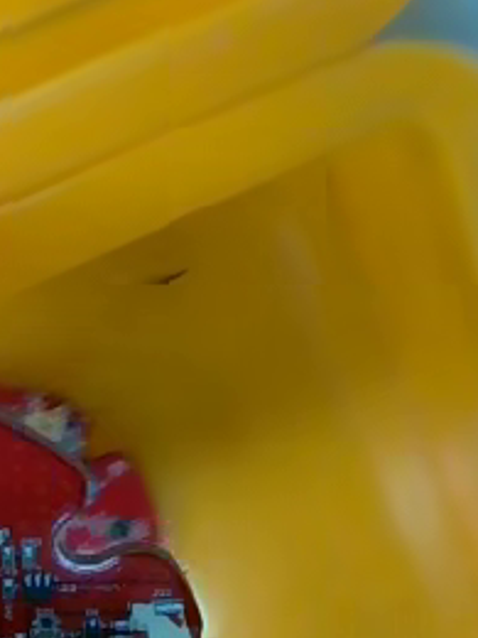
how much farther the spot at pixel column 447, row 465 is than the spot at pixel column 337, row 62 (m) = 0.110
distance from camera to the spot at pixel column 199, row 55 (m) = 0.153
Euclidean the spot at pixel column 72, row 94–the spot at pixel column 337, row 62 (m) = 0.044
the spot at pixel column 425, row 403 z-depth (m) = 0.261
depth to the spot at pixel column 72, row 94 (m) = 0.150
